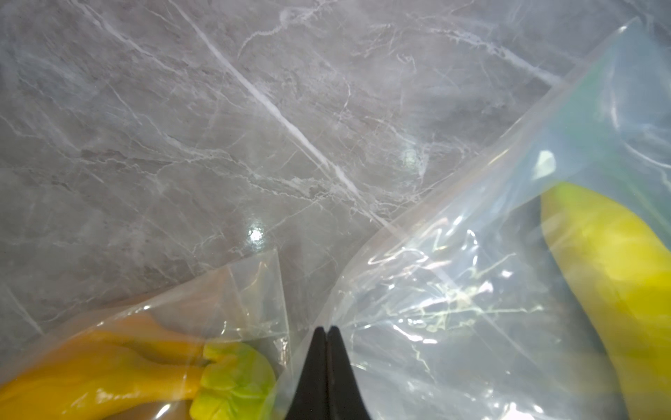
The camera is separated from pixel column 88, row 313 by 5.8 inches.
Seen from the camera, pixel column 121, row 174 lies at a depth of 6.0 inches.
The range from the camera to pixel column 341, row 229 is 5.5 inches.
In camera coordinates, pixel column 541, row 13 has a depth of 5.5 inches.
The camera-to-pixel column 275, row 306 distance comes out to 5.5 inches.
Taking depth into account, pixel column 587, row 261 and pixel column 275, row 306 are 6.4 inches apart.
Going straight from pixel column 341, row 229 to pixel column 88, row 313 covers 6.5 inches.
